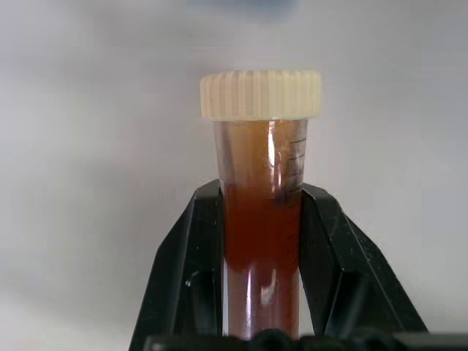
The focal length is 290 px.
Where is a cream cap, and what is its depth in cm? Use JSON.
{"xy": [236, 95], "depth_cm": 7.0}
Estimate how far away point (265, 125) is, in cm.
7.2
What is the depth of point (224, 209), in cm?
8.3
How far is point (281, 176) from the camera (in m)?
0.077
